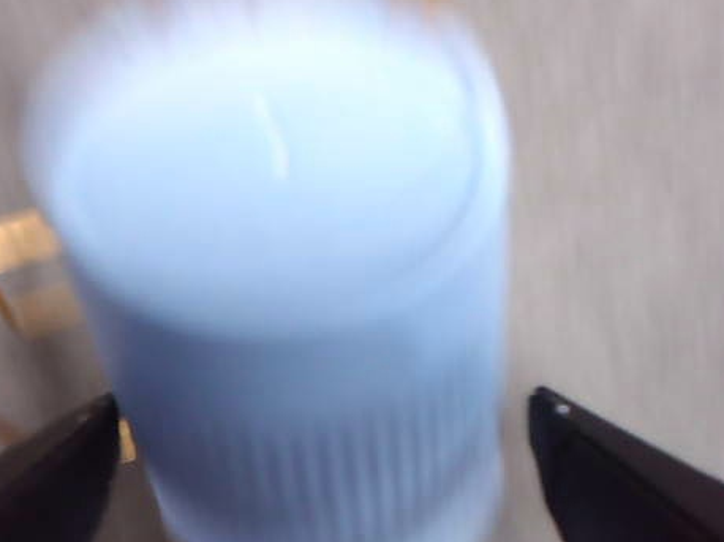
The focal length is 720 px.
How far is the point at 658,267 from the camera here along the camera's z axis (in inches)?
10.79

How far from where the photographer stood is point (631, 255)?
276mm

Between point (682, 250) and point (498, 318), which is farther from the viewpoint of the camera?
point (682, 250)

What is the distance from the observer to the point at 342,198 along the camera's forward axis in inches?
3.71

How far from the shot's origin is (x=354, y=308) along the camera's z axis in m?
0.09

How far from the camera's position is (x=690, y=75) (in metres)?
0.34

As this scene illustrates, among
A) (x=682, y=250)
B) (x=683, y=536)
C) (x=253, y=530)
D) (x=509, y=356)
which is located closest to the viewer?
(x=683, y=536)

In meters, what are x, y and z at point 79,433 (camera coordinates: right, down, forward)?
(-0.044, 0.025, 0.110)

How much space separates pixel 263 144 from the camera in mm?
97

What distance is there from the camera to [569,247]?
0.28 meters

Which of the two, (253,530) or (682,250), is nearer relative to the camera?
(253,530)

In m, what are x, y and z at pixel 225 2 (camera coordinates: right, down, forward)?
(-0.064, -0.126, 0.334)

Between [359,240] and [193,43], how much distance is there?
0.134 ft

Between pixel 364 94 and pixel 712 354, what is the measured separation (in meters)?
0.20

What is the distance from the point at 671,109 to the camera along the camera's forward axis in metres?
0.32

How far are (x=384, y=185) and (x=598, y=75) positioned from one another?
269 mm

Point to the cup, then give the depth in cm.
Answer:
(283,283), 8.9 cm

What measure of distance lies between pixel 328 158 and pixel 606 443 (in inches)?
2.30
